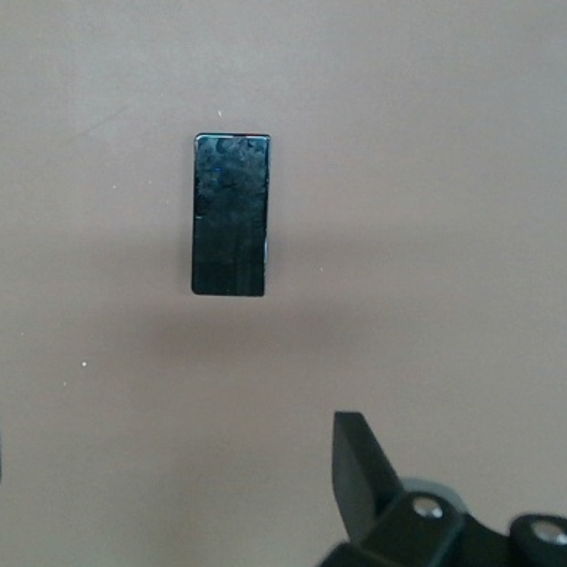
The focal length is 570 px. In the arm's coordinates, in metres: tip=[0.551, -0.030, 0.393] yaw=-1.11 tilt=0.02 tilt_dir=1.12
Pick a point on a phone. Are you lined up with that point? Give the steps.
Phone: pixel (232, 163)
Going straight down, the gripper lands at: (197, 238)
Gap right in the image ≈ 0.033 m
Gap up in the image ≈ 0.072 m
Image right, in the arm's axes = (cos(yaw), sin(yaw)) = (cos(-1.11), sin(-1.11)) = (0.445, -0.896)
Image up, in the arm's axes = (-sin(yaw), cos(yaw)) = (0.896, 0.445)
Move = gap right * image right + gap up * image up = 0.033 * (0.445, -0.896) + 0.072 * (0.896, 0.445) = (0.079, 0.002) m
Goal = tip + move = (0.551, -0.030) + (0.079, 0.002) = (0.630, -0.028) m
Length of the move = sqrt(0.079^2 + 0.002^2) = 0.079 m
Lined up (within 0.02 m)? 0.079 >= 0.02, so no
